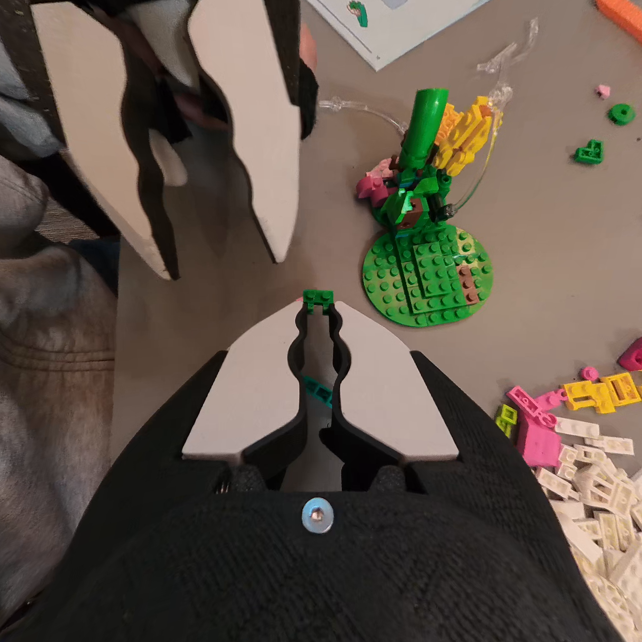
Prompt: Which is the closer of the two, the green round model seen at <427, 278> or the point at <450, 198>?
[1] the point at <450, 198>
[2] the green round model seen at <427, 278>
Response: 2

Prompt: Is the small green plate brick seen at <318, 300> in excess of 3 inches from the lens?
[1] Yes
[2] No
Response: 1

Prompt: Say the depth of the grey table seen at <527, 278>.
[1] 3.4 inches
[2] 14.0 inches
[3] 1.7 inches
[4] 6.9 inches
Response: 4

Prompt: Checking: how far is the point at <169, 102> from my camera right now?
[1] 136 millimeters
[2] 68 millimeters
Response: 1

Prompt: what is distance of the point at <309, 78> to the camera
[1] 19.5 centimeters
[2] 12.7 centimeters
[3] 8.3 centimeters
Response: 2

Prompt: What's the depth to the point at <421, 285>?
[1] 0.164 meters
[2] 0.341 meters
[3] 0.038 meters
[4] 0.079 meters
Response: 1

